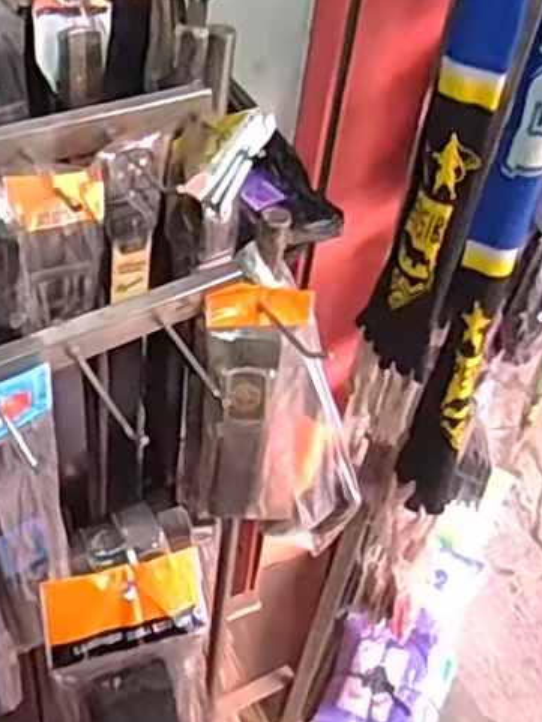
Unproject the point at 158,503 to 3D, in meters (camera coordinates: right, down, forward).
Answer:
(-0.119, 0.150, 0.914)

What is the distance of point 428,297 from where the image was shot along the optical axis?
88.1cm

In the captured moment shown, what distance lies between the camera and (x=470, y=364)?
0.914 metres

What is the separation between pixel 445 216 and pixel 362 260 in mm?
443

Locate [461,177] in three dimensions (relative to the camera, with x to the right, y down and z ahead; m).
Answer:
(0.169, -0.162, 0.786)

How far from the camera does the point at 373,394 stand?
39.62 inches

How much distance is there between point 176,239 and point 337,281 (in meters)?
0.531

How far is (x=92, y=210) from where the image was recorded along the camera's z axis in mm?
637

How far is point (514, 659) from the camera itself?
1884 millimetres

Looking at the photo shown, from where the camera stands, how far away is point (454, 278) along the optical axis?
0.866 meters

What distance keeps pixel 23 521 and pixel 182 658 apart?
0.297 meters

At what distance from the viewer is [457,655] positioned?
5.741 ft

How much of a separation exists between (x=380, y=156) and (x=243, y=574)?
891mm

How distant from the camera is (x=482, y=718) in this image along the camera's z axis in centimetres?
168.6

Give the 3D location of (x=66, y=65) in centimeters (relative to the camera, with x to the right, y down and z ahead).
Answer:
(-17.0, -24.5, 72.3)

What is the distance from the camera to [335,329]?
127.1 centimetres

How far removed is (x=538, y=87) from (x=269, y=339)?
0.312m

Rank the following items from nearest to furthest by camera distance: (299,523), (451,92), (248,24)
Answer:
(451,92)
(299,523)
(248,24)

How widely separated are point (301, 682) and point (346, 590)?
1.076 ft

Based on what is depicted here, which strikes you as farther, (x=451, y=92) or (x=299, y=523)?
(x=299, y=523)

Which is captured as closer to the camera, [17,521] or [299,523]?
[17,521]

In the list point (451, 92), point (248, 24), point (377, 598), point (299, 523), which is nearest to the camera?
point (451, 92)
